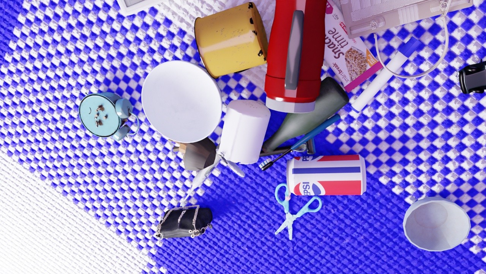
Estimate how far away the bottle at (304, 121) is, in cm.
60.5
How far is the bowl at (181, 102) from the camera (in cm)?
62.3
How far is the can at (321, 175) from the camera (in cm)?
62.2
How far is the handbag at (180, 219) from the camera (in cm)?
72.9
